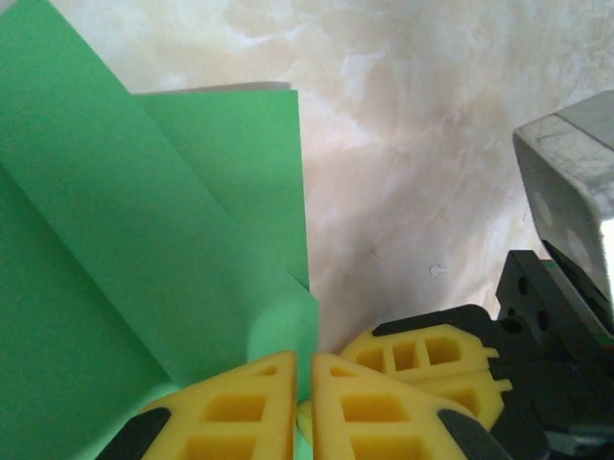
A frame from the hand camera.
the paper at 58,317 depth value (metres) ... 0.077
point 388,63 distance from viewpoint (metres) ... 0.128
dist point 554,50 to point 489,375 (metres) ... 0.223
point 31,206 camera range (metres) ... 0.069
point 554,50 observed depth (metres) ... 0.231
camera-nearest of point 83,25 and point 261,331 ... point 83,25
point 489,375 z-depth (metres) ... 0.106
